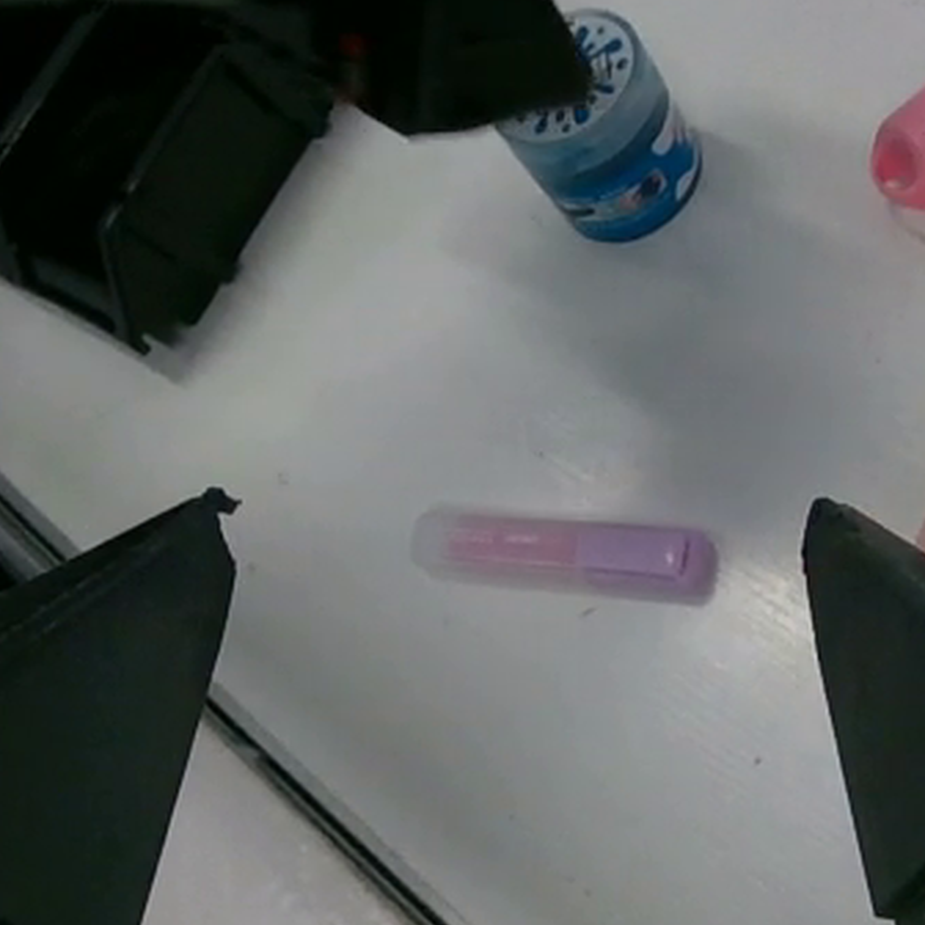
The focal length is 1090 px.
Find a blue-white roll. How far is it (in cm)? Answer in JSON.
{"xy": [615, 161], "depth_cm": 40.5}
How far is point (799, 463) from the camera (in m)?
0.377
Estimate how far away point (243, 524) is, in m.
0.478
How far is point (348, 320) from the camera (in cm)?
50.0
